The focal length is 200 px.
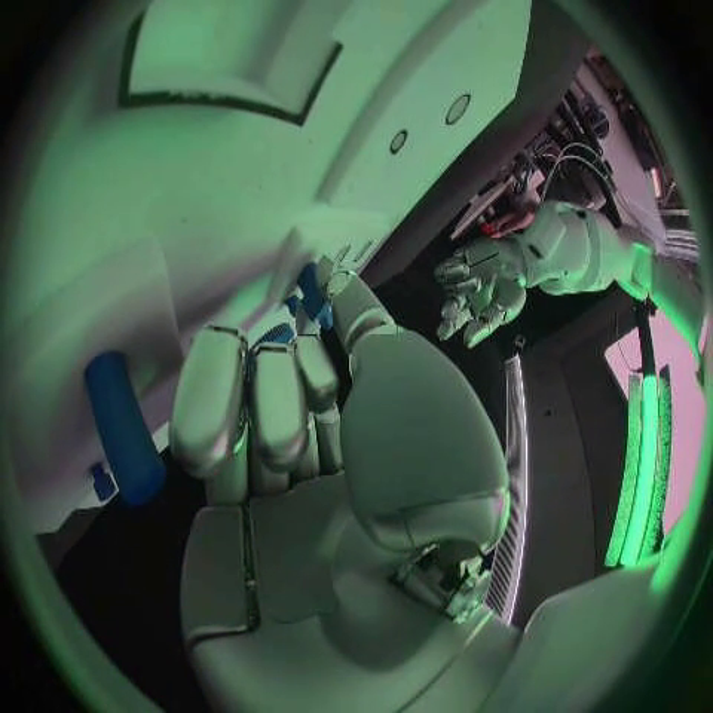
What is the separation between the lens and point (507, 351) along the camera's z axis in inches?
87.94

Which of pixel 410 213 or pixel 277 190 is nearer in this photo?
pixel 277 190

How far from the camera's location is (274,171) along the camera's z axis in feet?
0.198

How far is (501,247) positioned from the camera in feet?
0.734

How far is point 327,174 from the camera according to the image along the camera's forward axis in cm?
8.0

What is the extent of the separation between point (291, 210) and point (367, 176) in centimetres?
4.4

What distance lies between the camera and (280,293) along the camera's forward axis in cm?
12.7

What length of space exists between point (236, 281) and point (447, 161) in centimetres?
18.7

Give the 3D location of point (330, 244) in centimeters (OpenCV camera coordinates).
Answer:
(-1.4, -6.1, 12.8)

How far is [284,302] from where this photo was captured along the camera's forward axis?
0.520 feet

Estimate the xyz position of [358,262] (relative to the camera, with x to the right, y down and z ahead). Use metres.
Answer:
(0.007, -0.077, 0.198)

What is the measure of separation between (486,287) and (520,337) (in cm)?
273.8

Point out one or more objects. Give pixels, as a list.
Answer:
- blue cylinder [122,424]

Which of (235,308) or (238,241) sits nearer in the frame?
(238,241)

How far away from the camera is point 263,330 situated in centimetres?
17.0

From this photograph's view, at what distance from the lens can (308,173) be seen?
0.238 feet

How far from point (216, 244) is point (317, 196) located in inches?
2.07

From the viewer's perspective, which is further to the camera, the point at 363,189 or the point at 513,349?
the point at 513,349
